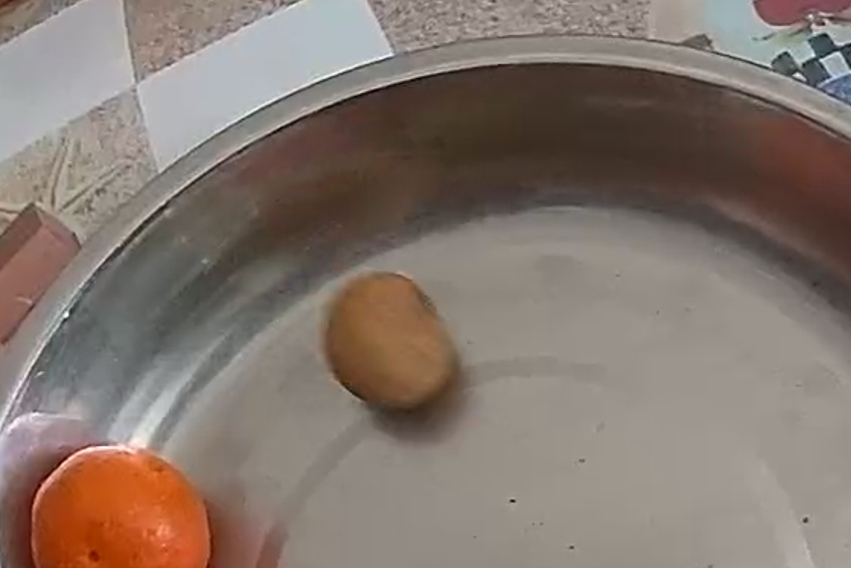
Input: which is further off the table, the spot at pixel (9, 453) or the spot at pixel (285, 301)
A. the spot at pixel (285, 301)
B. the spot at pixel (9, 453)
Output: B
